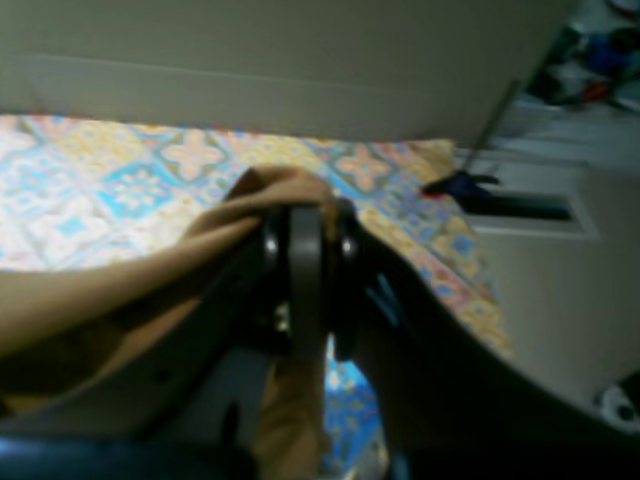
Input: How distant is point [474, 63] from point [1, 172] in millimetres?
Output: Approx. 609 mm.
Input: For this image, determine the depth of point [517, 219]. (Unit: millimetres)
Output: Approx. 558 mm.
Input: Between point [1, 172] and point [557, 84], which is further from where the shot was taken?
Output: Point [557, 84].
Input: Estimate the true distance between point [390, 77] and point [472, 269]. (Unit: millimetres)
Output: Approx. 271 mm.
